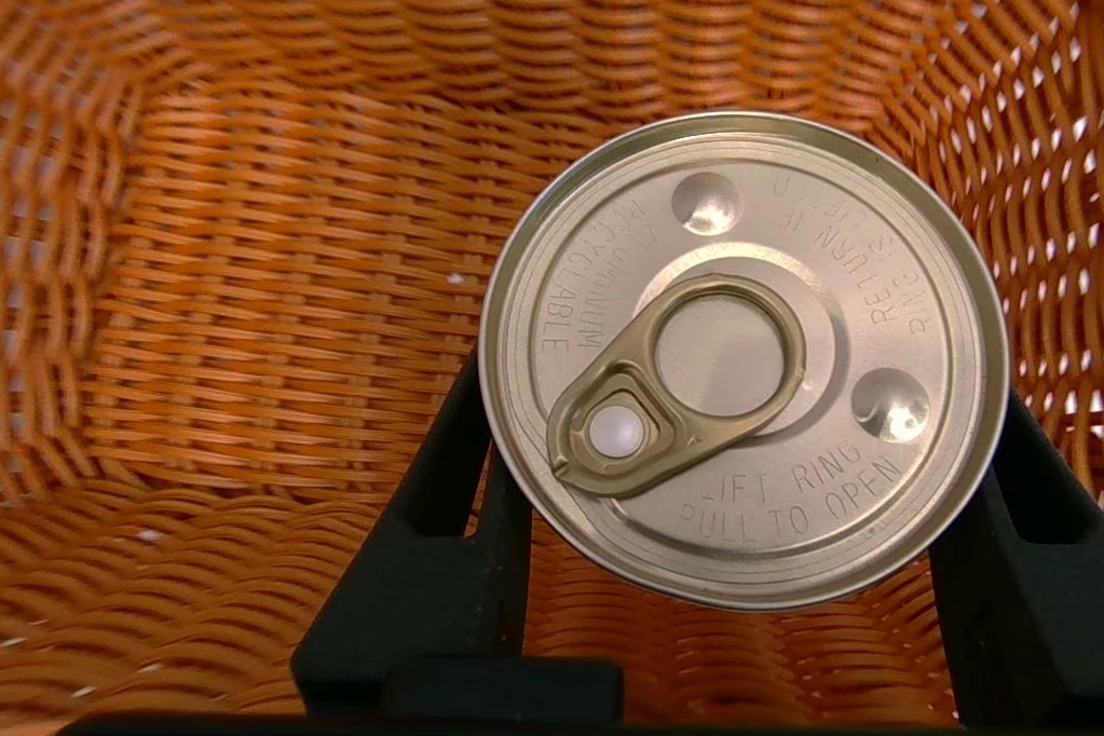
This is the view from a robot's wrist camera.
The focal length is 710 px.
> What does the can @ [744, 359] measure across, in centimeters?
The true width of the can @ [744, 359] is 7.2 cm.
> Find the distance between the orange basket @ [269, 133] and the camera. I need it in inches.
The distance from the camera to the orange basket @ [269, 133] is 8.2 in.
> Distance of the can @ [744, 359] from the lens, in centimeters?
In camera coordinates, the can @ [744, 359] has a depth of 9.5 cm.
